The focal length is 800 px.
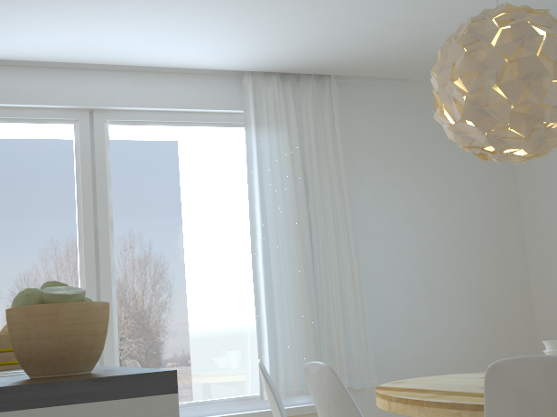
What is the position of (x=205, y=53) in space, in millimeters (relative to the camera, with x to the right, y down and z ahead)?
(-440, -935, 4836)

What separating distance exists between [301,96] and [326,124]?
0.25m

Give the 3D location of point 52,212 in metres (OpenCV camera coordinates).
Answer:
(-1.35, 0.02, 4.83)

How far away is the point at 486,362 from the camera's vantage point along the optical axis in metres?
5.54

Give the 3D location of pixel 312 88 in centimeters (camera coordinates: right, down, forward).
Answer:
(23, -81, 539)

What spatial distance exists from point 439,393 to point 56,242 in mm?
2668

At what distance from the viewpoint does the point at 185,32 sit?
448 centimetres

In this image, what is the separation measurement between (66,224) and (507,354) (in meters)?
3.14

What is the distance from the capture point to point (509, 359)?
72.8 inches

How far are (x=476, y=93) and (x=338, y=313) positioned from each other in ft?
8.08

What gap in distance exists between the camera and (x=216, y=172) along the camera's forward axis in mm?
5213

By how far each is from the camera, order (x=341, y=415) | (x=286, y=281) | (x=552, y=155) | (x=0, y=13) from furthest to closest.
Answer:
(x=552, y=155), (x=286, y=281), (x=0, y=13), (x=341, y=415)

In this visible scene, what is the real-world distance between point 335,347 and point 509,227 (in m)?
1.68

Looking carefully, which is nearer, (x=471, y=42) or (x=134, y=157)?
(x=471, y=42)

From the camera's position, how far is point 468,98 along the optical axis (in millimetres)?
2954

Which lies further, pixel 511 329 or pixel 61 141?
pixel 511 329

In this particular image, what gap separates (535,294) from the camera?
5724mm

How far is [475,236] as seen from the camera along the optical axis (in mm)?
5687

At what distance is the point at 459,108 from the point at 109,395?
2083 millimetres

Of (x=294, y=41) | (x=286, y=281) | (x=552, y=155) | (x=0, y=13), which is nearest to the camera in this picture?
(x=0, y=13)

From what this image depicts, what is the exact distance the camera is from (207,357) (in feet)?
16.4

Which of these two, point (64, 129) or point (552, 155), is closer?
point (64, 129)

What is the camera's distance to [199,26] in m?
4.41
